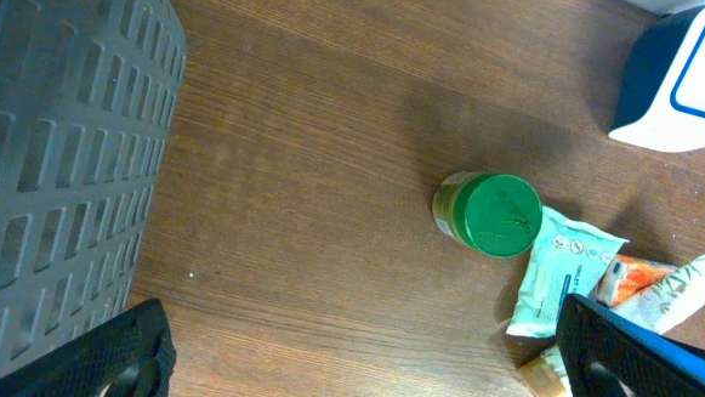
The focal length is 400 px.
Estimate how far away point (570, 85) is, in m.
0.407
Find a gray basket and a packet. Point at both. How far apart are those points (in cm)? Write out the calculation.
Gray basket: pixel (83, 50), depth ≈ 16.2 cm
Packet: pixel (574, 249), depth ≈ 38.0 cm
Offset across the image ≈ 34.1 cm
Depth offset = 38.0 - 16.2 = 21.8 cm
Total distance = √(offset across the image² + depth offset²) = √(34.1² + 21.8²) = 40.5 cm
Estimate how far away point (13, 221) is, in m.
0.142
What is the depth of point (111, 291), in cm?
27.9
